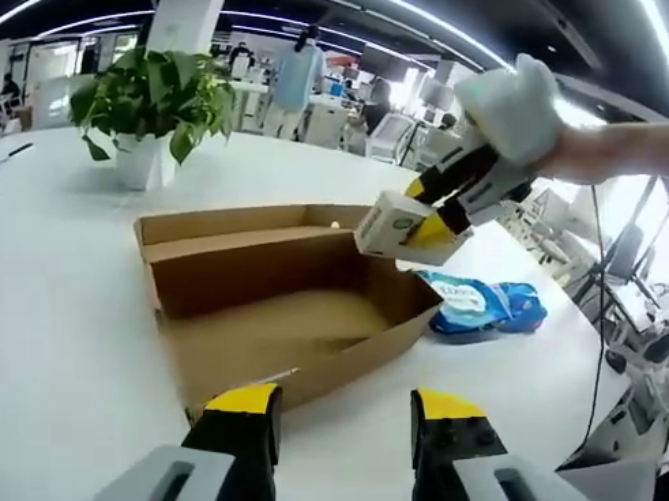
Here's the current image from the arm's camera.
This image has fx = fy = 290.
- Which one's further back, the blue packet located at x=487, y=305 or the spot at pixel x=256, y=130? Return JSON.
- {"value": "spot at pixel x=256, y=130"}
- What depth does the camera see the spot at pixel x=557, y=300 at (mm)? Return JSON.
- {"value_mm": 634}
- From the camera's point of view, which is nearer: the spot at pixel x=457, y=440 or the spot at pixel x=273, y=309? Return JSON.
- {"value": "spot at pixel x=457, y=440"}
- depth from camera for the spot at pixel x=462, y=353
I need it in mm. Return JSON.
- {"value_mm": 379}
